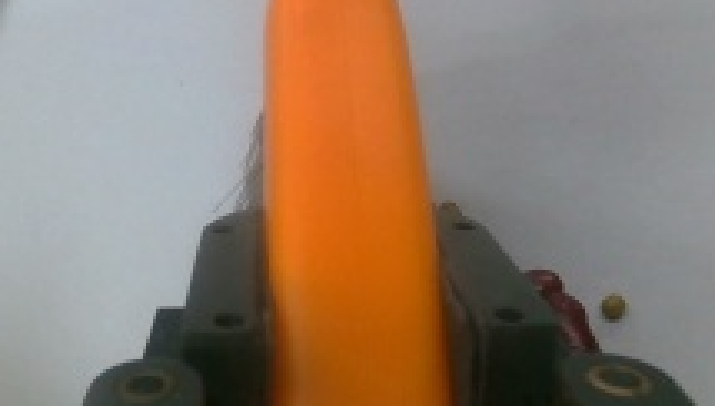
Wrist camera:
The scene depth at the brush at pixel 344,241 is 8 centimeters.
From the viewpoint of this photo, the surface at 171,48 is 21 centimeters away.
From the lens, the surface at 570,391 is about 7 centimeters away.
The distance of the brush at pixel 344,241 from the surface at 706,224 is about 9 centimeters.
The camera sees the surface at 557,131 at a depth of 16 centimeters.
The nearer to the camera, of the surface at 683,281 and the surface at 314,231, is the surface at 314,231.
The Euclidean distance from the surface at 557,131 to the surface at 570,391 measures 10 centimeters.
The z-distance from the camera to the surface at 214,18 is 21 centimeters.
